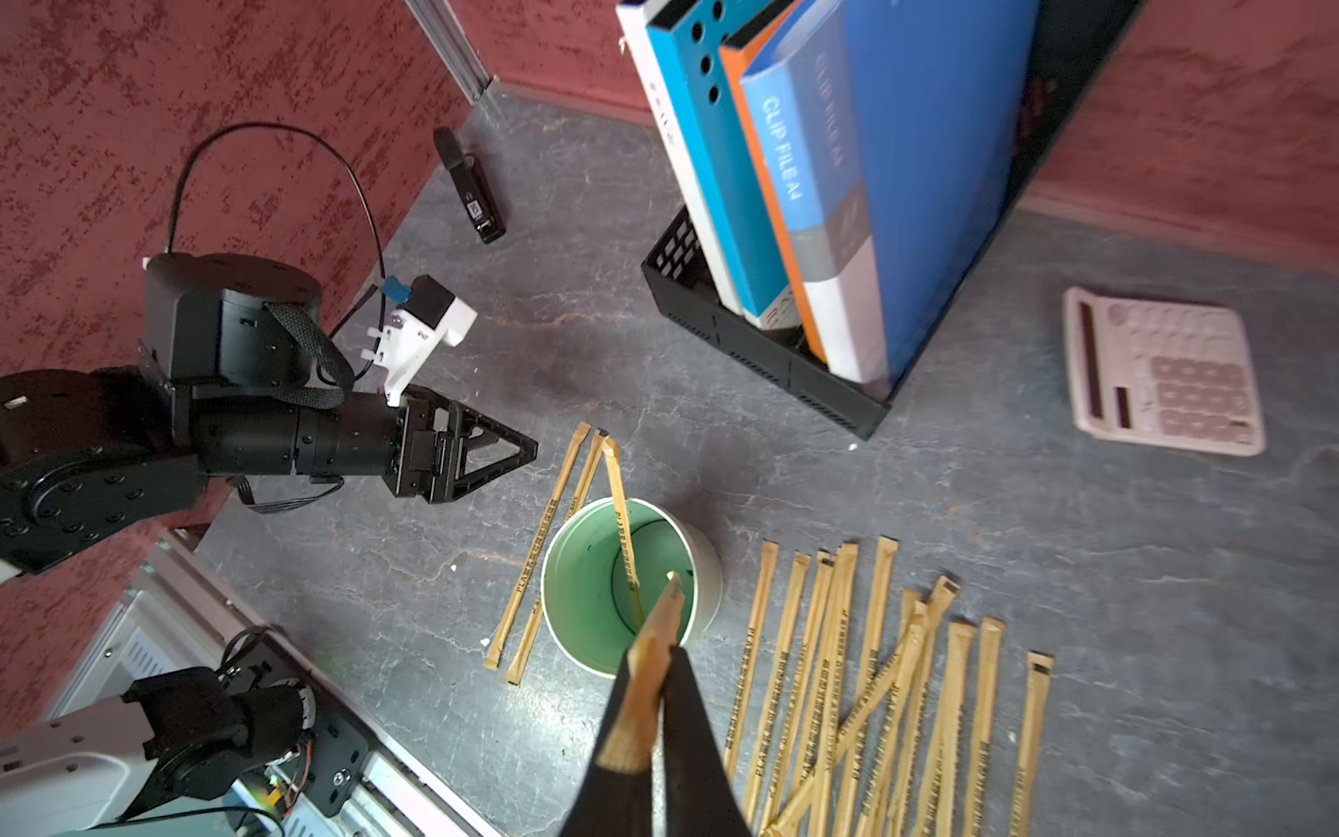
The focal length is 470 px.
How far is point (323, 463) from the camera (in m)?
0.310
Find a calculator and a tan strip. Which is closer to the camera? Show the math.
Calculator: at (1160, 370), depth ≈ 38.6 cm
Tan strip: at (583, 428), depth ≈ 51.0 cm
Comparison: 38.6 < 51.0
Answer: calculator
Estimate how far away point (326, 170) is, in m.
0.617
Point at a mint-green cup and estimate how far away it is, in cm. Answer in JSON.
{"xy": [583, 577], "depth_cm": 38.0}
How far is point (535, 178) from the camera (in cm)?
63.5
